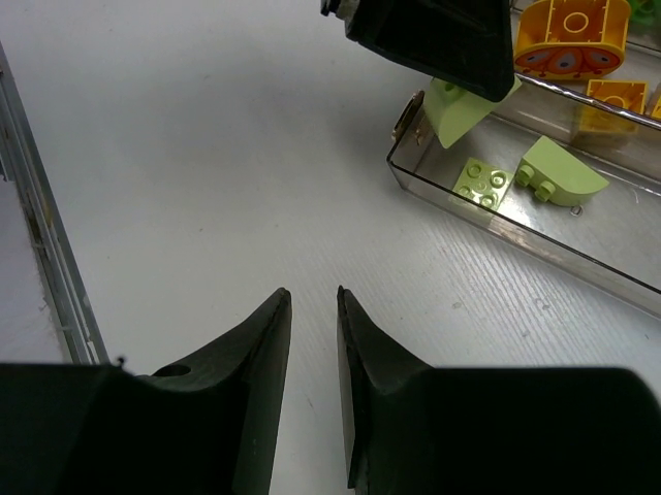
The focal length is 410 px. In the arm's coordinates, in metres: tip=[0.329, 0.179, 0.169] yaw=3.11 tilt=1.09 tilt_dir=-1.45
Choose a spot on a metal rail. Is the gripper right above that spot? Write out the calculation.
Metal rail: pixel (42, 248)
Where the gripper would land: (380, 314)
Error right in the image ≈ -0.343 m
Error up in the image ≈ 0.067 m
Image right, in the arm's axes = (cos(yaw), sin(yaw)) = (cos(3.11), sin(3.11)) = (-1.000, 0.032)
Image up, in the arm's axes = (-sin(yaw), cos(yaw)) = (-0.032, -1.000)
Move = error right × image right + error up × image up = -0.343 × (-1.000, 0.032) + 0.067 × (-0.032, -1.000) = (0.341, -0.078) m
New position = tip + move = (0.329, 0.179) + (0.341, -0.078) = (0.670, 0.101) m
Distance to move = √(0.341² + (-0.078)²) = 0.350 m
Lined up (within 0.02 m)? 0.350 ≥ 0.02, so no
